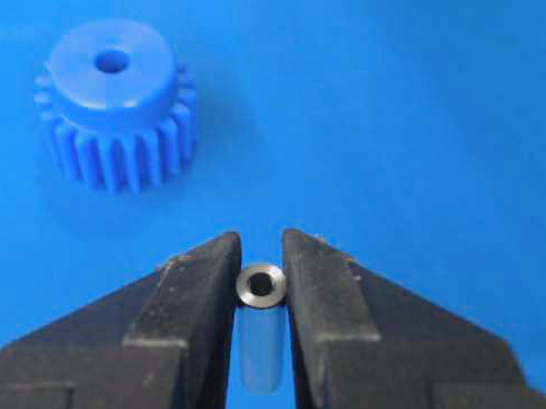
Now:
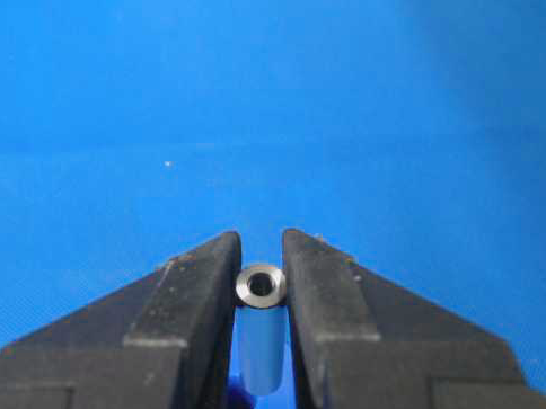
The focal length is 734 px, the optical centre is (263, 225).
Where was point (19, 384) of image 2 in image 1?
on the gripper
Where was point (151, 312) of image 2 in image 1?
on the gripper
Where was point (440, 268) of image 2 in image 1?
[289, 19]
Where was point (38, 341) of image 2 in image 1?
on the gripper
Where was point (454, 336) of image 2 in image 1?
on the gripper
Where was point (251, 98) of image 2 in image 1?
out of view
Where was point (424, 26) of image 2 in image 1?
out of view
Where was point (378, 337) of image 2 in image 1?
on the gripper
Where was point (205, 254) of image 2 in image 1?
on the gripper
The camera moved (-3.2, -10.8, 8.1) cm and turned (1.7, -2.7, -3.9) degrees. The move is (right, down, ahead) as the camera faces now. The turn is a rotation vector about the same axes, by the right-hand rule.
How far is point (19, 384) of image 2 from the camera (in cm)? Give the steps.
Match in image 1: it moves with the camera, so can't triangulate
Depth by eye ~ 8.5 cm
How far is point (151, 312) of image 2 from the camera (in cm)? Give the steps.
Match in image 1: it moves with the camera, so can't triangulate
Depth by eye ~ 10.0 cm
